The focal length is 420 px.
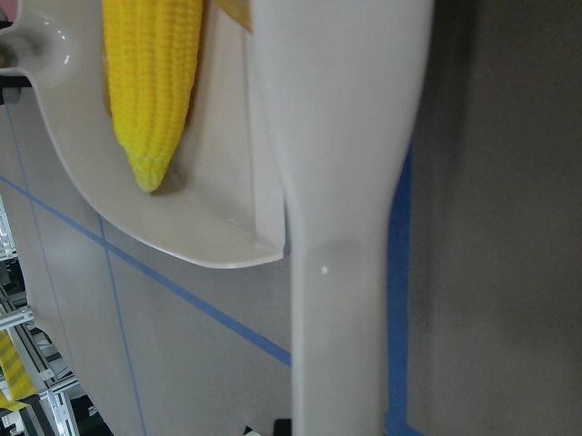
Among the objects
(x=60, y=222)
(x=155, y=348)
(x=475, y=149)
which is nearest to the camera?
(x=475, y=149)

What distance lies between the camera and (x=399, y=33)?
0.327 feet

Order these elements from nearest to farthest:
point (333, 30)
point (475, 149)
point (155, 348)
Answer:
1. point (333, 30)
2. point (475, 149)
3. point (155, 348)

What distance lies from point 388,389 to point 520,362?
69mm

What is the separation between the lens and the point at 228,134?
0.234 metres

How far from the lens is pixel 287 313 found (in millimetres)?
245

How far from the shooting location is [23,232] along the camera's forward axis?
0.938m

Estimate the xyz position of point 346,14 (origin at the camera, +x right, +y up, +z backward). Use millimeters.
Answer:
(13, 48, -99)

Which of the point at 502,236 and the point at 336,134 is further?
the point at 502,236

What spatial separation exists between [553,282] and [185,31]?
0.638ft

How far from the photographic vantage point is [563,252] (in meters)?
0.127

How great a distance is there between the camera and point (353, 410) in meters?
0.109

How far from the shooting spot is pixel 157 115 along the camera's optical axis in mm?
228

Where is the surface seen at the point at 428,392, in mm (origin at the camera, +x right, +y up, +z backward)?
(58, -75, -180)

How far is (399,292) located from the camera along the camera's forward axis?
17.8cm

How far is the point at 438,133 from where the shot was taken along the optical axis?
0.147 meters

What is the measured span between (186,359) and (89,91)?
0.788 ft

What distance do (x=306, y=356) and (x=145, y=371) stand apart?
444 mm

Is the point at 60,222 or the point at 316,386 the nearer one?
the point at 316,386

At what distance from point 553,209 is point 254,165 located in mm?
138

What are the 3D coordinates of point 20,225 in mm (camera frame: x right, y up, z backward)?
(-612, -20, -945)

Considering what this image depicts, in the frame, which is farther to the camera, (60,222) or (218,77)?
(60,222)

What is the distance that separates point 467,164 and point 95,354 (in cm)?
69.8
